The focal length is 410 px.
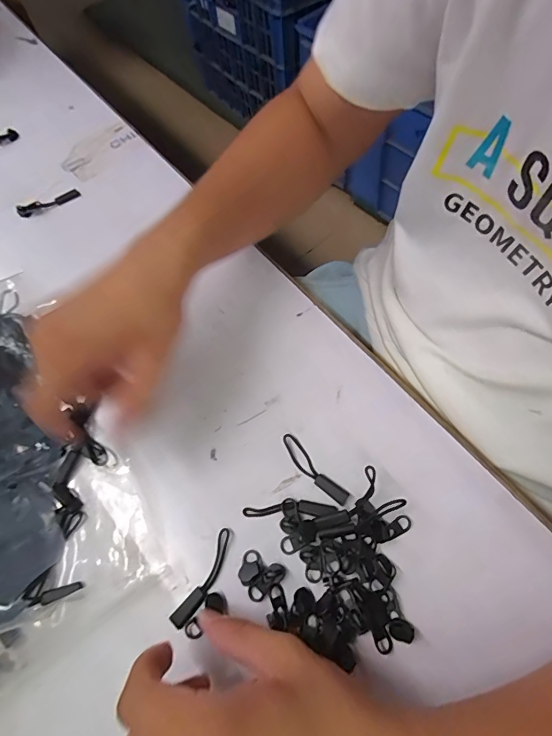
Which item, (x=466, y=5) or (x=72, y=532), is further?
(x=72, y=532)

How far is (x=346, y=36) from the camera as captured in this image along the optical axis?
0.846ft

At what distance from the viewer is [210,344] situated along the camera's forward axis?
1.063 feet

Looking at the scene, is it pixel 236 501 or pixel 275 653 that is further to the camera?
pixel 236 501

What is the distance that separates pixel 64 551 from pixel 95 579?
3.0 cm

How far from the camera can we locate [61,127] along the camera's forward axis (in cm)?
47.6

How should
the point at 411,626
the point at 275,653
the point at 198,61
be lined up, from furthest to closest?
the point at 198,61 > the point at 411,626 > the point at 275,653

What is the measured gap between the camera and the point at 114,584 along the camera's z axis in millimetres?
262

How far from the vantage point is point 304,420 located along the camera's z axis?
0.967ft

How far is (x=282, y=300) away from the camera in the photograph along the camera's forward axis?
338mm

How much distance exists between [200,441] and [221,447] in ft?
0.053

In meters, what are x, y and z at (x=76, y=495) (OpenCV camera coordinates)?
(-0.140, 0.091, 0.293)

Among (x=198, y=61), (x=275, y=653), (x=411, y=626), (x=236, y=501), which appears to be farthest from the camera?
(x=198, y=61)

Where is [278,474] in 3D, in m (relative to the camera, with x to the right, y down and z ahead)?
(0.003, 0.074, 0.280)

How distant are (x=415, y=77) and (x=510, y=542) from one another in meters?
0.305

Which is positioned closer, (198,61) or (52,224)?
(52,224)

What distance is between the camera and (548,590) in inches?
9.24

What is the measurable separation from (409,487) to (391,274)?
0.199 metres

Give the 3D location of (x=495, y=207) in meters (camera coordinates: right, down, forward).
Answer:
(0.145, -0.105, 0.261)

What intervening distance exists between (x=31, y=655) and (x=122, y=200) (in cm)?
38.8

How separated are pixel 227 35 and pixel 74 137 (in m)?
1.308

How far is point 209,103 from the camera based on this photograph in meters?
2.008

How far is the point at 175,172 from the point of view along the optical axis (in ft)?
1.380
